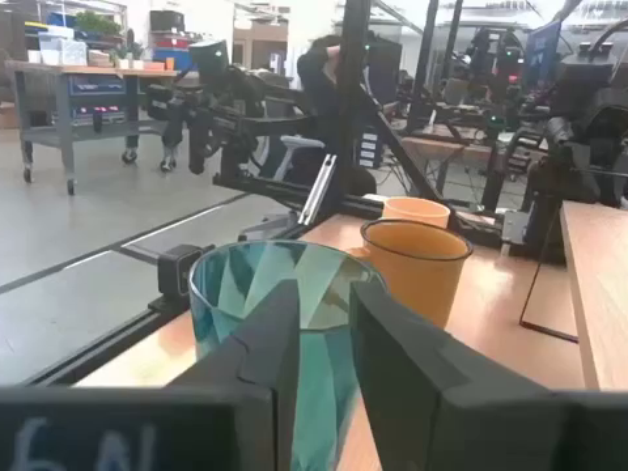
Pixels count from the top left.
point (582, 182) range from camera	1.7 ft.
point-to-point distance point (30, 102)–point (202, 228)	6.4 ft.
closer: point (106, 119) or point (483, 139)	Point (483, 139).
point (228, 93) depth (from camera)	2.7 ft.
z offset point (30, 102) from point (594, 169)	9.3 ft.
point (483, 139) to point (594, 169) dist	5.1 ft.
